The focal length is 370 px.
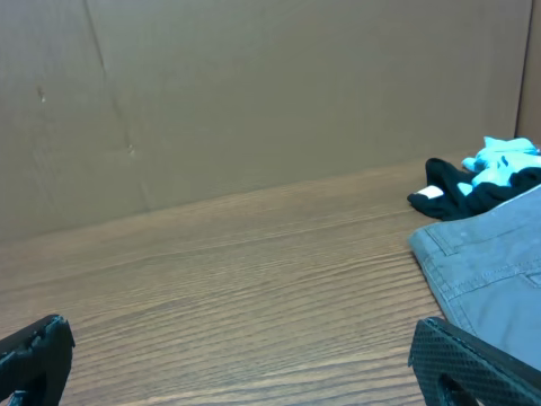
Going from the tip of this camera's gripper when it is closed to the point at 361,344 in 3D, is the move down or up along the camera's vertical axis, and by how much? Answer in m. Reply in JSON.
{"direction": "down", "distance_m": 0.086}

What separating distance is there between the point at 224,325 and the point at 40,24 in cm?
46.7

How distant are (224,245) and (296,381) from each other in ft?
0.758

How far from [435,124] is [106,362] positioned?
0.610 metres

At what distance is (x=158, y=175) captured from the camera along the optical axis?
0.595 meters

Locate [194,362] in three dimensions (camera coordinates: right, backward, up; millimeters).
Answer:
(-68, -320, -142)

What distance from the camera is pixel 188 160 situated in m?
0.593

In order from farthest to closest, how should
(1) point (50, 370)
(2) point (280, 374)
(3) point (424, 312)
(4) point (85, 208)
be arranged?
(4) point (85, 208) → (3) point (424, 312) → (2) point (280, 374) → (1) point (50, 370)

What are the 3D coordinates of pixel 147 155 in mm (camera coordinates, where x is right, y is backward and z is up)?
(-200, -576, 77)

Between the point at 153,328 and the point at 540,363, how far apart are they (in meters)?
0.320

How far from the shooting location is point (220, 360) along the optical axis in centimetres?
32.0

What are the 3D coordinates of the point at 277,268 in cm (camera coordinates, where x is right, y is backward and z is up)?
(0.8, -42.9, -7.7)

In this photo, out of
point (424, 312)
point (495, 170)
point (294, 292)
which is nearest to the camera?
point (424, 312)

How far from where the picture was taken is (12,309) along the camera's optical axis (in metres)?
0.420

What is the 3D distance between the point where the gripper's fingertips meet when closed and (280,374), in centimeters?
23.1

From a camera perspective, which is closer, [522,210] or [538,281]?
[538,281]

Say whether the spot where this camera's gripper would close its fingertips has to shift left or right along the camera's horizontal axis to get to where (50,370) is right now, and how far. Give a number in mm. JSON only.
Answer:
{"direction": "left", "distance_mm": 44}

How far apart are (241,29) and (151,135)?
0.686 feet

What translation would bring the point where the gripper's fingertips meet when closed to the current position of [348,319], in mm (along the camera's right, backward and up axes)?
(80, -251, -74)

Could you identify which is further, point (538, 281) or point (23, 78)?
point (23, 78)

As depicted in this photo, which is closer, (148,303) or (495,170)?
(148,303)

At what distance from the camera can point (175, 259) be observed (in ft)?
1.557

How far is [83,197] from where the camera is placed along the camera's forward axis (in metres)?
0.587

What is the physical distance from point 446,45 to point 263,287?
1.579ft

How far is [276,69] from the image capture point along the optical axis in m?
0.558

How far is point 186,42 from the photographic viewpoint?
51.7 cm

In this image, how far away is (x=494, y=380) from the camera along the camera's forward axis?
0.069 m
